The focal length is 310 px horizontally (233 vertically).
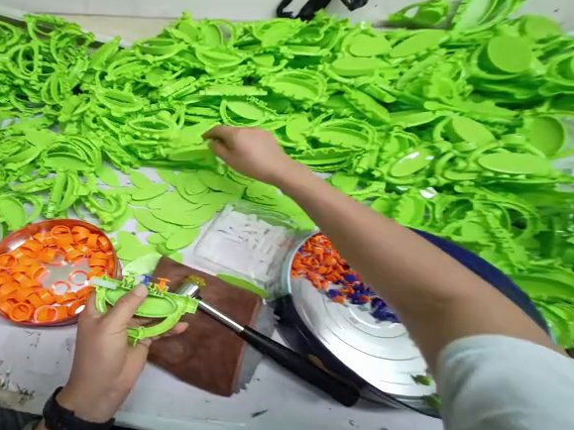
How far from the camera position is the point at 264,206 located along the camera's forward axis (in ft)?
1.66

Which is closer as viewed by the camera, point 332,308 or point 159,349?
point 159,349

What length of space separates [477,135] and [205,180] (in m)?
0.39

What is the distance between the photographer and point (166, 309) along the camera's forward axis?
11.26 inches

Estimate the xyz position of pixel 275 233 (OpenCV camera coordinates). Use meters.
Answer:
(-0.017, 0.035, 0.496)

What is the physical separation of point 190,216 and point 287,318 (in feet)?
0.70

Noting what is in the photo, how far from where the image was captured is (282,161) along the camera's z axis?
393 millimetres

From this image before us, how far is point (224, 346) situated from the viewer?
0.35m

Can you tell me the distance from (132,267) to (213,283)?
4.30 inches

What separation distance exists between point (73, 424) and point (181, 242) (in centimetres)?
28.8

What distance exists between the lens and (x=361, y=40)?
2.049ft

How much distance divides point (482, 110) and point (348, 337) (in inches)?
20.20

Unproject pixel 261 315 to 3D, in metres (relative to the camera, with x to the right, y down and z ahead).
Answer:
(-0.029, 0.157, 0.395)

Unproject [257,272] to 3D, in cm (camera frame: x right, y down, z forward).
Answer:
(-3.7, 10.4, 45.2)

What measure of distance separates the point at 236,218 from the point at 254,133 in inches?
6.61

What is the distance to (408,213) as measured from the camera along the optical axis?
62.0 cm

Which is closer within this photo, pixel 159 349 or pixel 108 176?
pixel 159 349

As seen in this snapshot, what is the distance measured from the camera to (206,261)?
0.43 m

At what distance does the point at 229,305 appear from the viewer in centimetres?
38.2

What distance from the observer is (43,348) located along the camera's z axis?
0.29 m
